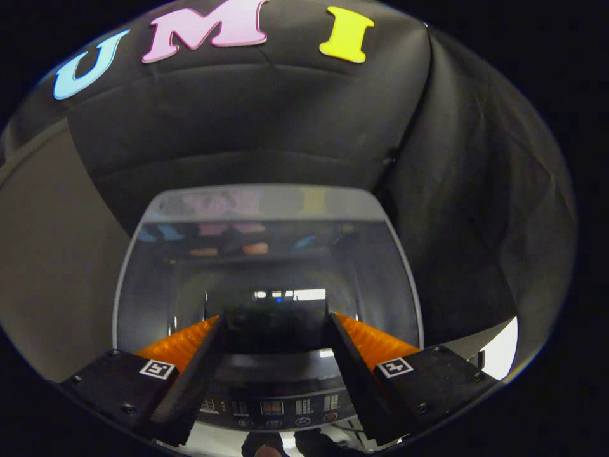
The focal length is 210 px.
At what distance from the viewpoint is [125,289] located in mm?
193

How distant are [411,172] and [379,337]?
2.446 feet

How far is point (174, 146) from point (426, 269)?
3.199 ft

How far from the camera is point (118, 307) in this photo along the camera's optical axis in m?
0.171

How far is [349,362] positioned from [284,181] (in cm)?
68.8

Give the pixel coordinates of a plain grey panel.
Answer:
(46,273)

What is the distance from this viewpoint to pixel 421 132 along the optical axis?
0.579 metres

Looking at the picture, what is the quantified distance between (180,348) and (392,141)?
856 millimetres

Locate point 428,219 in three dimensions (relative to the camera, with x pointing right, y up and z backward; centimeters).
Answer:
(44.9, 4.0, -65.4)

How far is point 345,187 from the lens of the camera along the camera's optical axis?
2.650ft

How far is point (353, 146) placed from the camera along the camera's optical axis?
2.179 feet

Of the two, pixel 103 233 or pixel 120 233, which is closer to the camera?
pixel 103 233

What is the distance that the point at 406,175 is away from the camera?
0.701 metres

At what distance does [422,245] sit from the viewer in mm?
687

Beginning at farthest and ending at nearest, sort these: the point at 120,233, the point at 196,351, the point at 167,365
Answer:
the point at 120,233 → the point at 196,351 → the point at 167,365

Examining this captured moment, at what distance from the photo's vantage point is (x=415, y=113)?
569 millimetres

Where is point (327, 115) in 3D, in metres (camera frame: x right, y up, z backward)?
(0.081, 0.400, -0.556)

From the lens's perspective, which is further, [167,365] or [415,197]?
[415,197]
